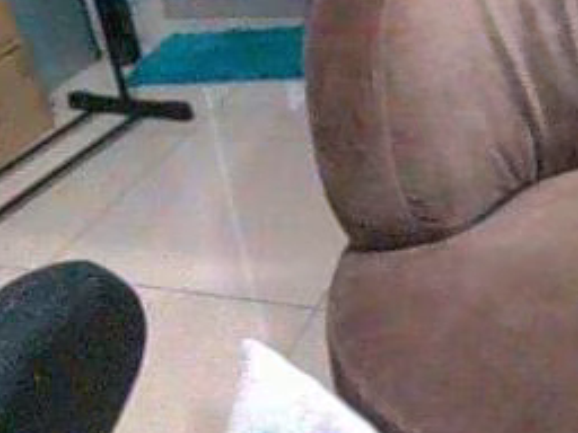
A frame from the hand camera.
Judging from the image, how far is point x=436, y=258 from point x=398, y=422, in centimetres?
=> 19.2 cm
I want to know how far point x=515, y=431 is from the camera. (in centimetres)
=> 66.5 cm
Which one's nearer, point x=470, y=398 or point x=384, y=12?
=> point x=470, y=398
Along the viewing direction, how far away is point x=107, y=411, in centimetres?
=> 9.6 cm
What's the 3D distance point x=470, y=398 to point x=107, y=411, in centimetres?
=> 64.1 cm
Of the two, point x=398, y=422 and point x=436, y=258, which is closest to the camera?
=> point x=398, y=422
